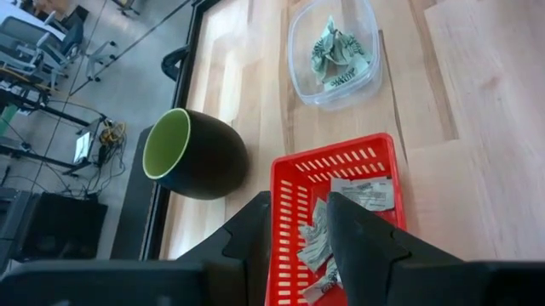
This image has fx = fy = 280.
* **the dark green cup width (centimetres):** 12.9
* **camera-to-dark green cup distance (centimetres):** 28.7
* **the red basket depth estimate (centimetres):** 26.9
